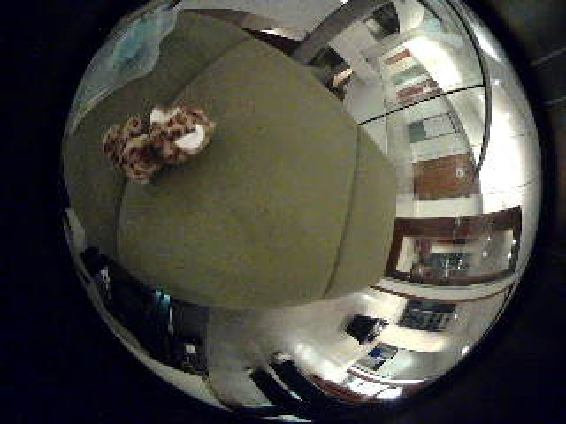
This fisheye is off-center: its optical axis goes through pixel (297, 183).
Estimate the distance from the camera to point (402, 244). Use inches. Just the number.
50.9
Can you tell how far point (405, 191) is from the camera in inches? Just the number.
65.3
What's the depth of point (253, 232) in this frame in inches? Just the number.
9.6
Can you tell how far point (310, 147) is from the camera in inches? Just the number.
13.9
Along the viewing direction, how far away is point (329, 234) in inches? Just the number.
14.5
